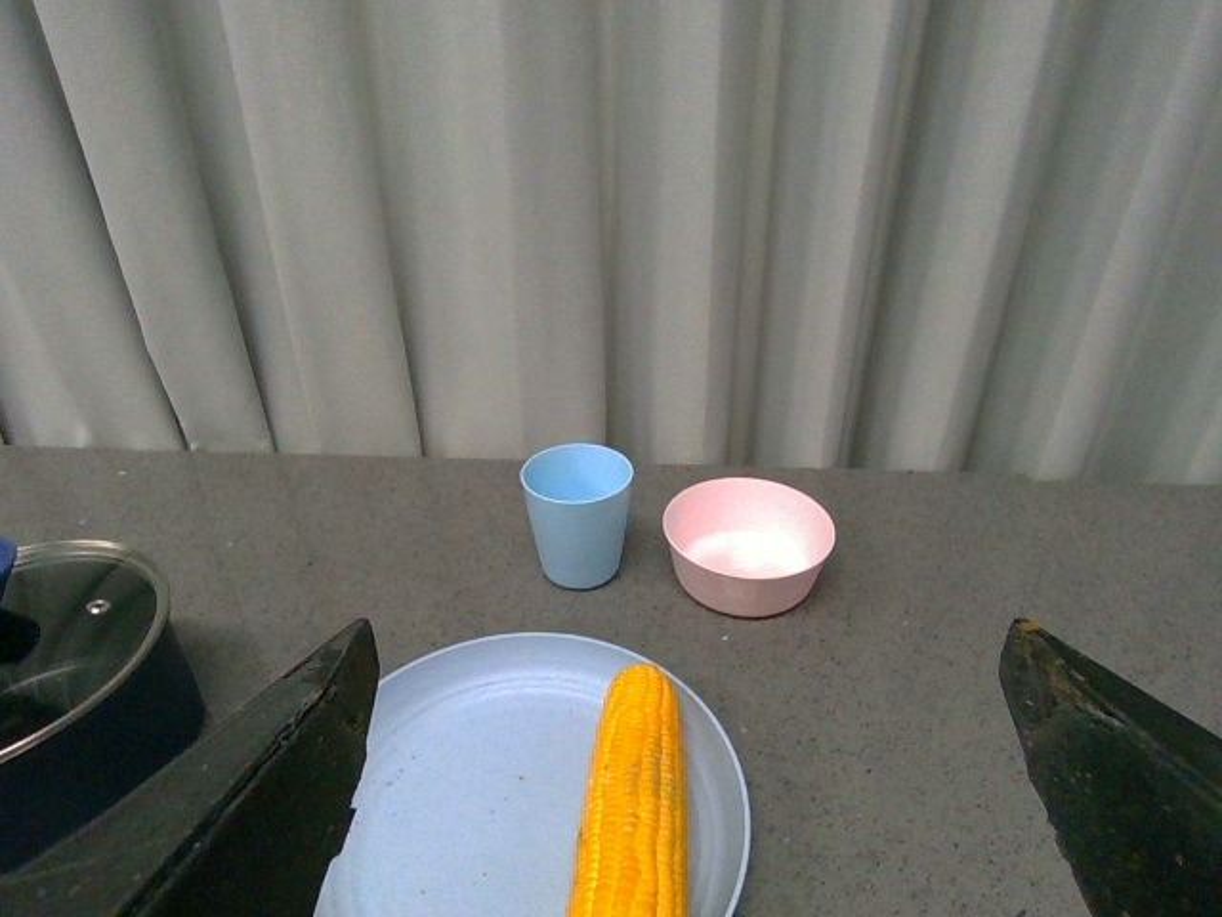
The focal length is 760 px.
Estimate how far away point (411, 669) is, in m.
0.44
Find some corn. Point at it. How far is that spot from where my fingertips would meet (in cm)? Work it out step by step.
Where the fingertips would meet: pixel (671, 638), depth ≈ 10.0 cm
Corn: pixel (631, 874), depth ≈ 31.0 cm
Forward = object depth − fingertip depth = 31.0 − 10.0 = 21.0 cm
Right of the fingertips ≈ 0.0 cm
Down from the fingertips ≈ 14.4 cm
Total distance = √(forward² + right² + down²) = √(21.0² + 0.0² + 14.4²) = 25.5 cm
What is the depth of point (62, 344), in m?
0.67
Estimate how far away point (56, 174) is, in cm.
59.5
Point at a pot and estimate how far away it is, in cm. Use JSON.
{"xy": [100, 698], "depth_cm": 35.7}
